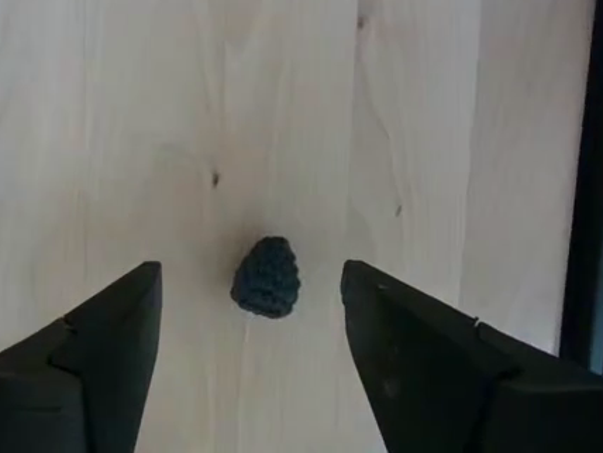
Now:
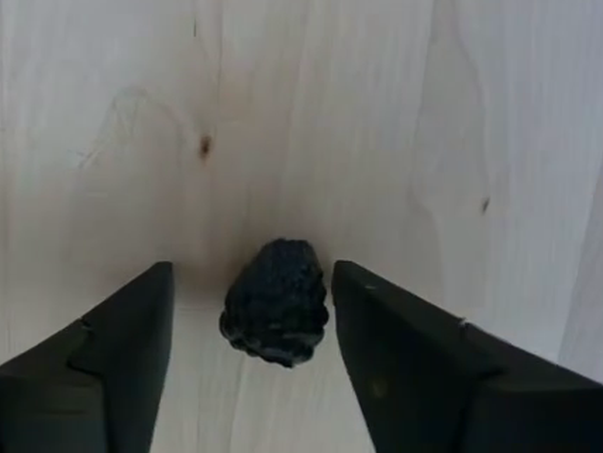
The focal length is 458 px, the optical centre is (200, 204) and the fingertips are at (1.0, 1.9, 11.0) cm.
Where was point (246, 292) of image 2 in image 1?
[246, 273]
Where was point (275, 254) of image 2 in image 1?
[264, 247]
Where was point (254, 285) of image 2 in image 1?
[251, 268]
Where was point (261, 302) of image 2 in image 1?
[257, 278]
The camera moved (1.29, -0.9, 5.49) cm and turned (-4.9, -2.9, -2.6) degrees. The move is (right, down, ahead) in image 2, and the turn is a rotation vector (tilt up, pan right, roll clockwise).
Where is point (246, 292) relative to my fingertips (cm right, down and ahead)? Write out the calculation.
In image 1: (246, 273)
Lens distortion: small
With the camera's turn undone = (246, 273) rotated by (4.9, 2.9, 2.6) degrees = (267, 236)
Parallax in y = 236 − 292 = -56 px
Pixels from centre = 236 − 204 = 32 px
Depth = (focal length × move down − pixels from centre × move ahead) / parallax = (458 × (-0.9) − 32 × 5.49) / (-56) = (-412.2 − 175.68) / (-56) = -587.88 / (-56) = 10.5 cm
Right of the camera = (x − centre x) × depth / focal length = (246 − 200) × 10.5 / 458 = 1.1 cm
Down from the camera = (y − centre y) × depth / focal length = (292 − 204) × 10.5 / 458 = 2.0 cm
From the fingertips = (right, down, depth) − fingertips = (1.1, 2.0, 10.5) − (1.0, 1.9, 11.0) = (0.1, 0.1, -0.5) cm
Would closing now pinch that exact spot? yes
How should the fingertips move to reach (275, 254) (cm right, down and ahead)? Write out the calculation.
In image 1: (264, 247)
Lens distortion: small
With the camera's turn undone = (264, 247) rotated by (4.9, 2.9, 2.6) degrees = (286, 211)
Parallax in y = 211 − 254 = -43 px
Pixels from centre = 211 − 204 = 7 px
Depth = (focal length × move down − pixels from centre × move ahead) / parallax = (458 × (-0.9) − 7 × 5.49) / (-43) = (-412.2 − 38.43) / (-43) = -450.63 / (-43) = 10.5 cm
Right of the camera = (x − centre x) × depth / focal length = (275 − 200) × 10.5 / 458 = 1.7 cm
Down from the camera = (y − centre y) × depth / focal length = (254 − 204) × 10.5 / 458 = 1.1 cm
From the fingertips = (right, down, depth) − fingertips = (1.7, 1.1, 10.5) − (1.0, 1.9, 11.0) = (0.7, -0.8, -0.5) cm
Would closing now pinch that exact spot? yes
